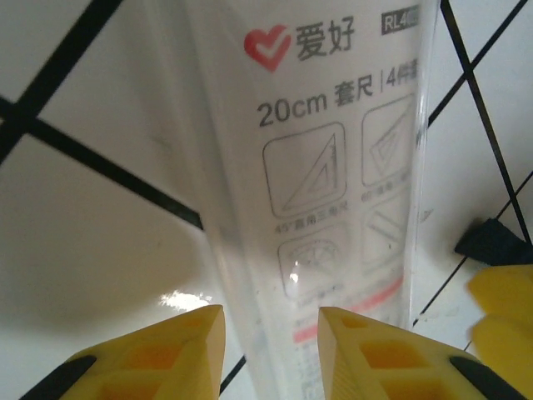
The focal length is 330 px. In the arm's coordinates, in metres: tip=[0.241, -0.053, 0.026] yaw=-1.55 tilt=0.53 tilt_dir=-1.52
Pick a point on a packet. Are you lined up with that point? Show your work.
Packet: at (333, 167)
Where the gripper would land: (240, 283)
Error right in the image ≈ 0.034 m
Error up in the image ≈ 0.035 m
Image right, in the arm's axes = (cos(yaw), sin(yaw)) = (cos(-1.55), sin(-1.55)) = (0.021, -1.000)
Image up, in the arm's axes = (-sin(yaw), cos(yaw)) = (1.000, 0.021)
Move = error right × image right + error up × image up = 0.034 × (0.021, -1.000) + 0.035 × (1.000, 0.021) = (0.036, -0.033) m
Target = tip + move = (0.241, -0.053) + (0.036, -0.033) = (0.277, -0.086) m
Length of the move = √(0.036² + (-0.033)²) = 0.049 m
Lined up (within 0.02 m)? 0.049 ≥ 0.02, so no
